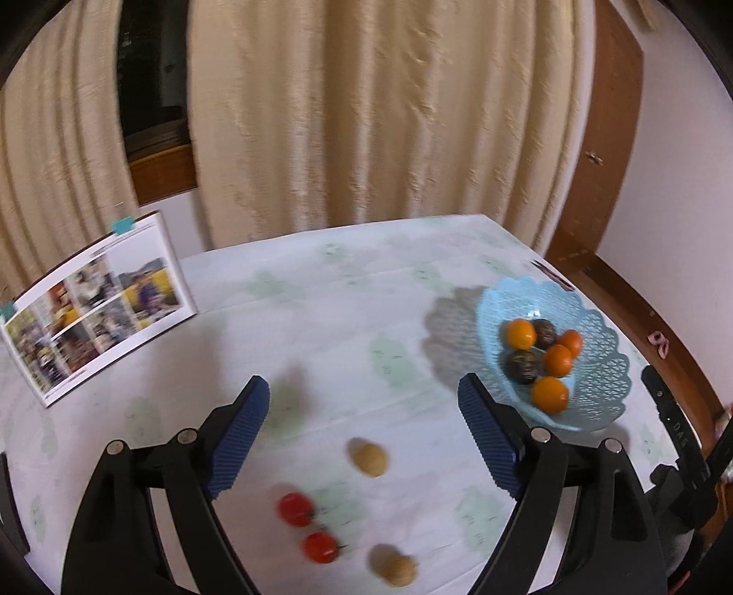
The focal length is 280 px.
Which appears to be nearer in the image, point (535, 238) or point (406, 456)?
point (406, 456)

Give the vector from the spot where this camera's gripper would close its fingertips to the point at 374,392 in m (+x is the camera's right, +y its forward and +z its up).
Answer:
(0.011, 0.131, -0.053)

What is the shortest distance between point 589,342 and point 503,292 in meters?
0.14

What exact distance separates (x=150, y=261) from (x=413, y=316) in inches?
13.00

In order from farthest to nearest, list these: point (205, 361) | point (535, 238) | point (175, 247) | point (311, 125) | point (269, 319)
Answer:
point (535, 238), point (175, 247), point (311, 125), point (269, 319), point (205, 361)

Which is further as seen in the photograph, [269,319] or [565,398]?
[269,319]

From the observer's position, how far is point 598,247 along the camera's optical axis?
178.8 cm

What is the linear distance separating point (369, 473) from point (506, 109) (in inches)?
36.60

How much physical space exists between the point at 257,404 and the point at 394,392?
0.610 ft

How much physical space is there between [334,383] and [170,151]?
2.027 feet

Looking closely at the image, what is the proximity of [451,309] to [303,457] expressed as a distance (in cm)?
25.1

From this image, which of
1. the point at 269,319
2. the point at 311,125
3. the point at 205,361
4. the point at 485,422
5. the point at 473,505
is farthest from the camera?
the point at 311,125

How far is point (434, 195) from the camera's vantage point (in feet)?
2.67

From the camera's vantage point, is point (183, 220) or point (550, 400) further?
point (183, 220)

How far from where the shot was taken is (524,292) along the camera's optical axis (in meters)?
0.32

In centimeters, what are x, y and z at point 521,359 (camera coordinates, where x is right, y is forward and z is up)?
(16.8, 26.2, -6.1)

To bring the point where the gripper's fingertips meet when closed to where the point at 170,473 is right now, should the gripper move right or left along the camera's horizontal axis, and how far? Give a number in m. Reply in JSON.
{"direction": "left", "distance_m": 0.051}

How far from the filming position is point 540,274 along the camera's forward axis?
1.418ft

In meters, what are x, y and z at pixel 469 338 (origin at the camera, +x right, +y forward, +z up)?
(0.126, 0.318, -0.044)

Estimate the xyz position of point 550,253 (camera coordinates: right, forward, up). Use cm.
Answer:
(116.3, 145.2, 30.2)

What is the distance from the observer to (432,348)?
1.003 ft

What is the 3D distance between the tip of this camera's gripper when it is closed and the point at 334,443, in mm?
128

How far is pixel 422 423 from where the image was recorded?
0.782ft

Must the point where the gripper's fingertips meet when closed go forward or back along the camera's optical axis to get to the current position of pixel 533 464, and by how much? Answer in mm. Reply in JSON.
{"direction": "back", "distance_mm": 72}

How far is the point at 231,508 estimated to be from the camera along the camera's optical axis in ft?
0.54

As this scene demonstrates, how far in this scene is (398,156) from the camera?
632 millimetres

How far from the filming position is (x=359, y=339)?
0.31 m
